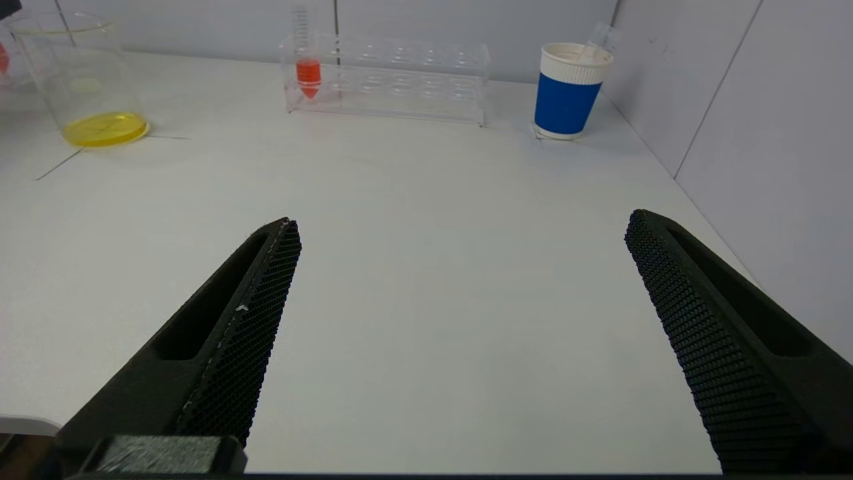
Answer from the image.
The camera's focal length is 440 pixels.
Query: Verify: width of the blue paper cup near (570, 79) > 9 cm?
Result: Nope.
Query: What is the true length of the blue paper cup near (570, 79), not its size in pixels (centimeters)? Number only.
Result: 11.0
